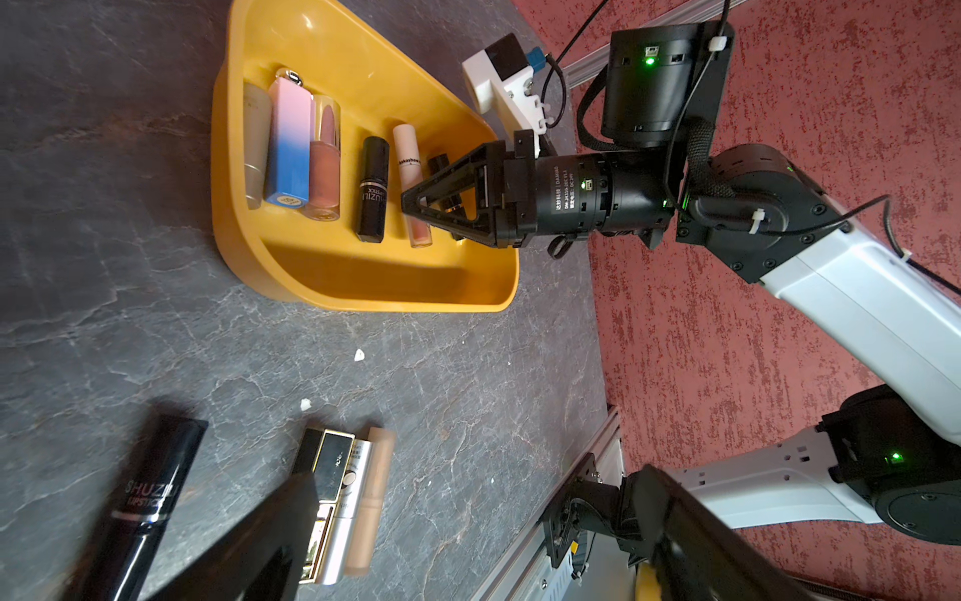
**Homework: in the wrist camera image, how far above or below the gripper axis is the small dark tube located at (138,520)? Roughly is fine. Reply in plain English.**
Looks like 59 millimeters down.

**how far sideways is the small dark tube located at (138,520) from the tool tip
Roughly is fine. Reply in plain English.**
148 millimeters left to line up with the small dark tube located at (138,520).

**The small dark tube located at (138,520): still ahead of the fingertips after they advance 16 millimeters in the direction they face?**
Yes

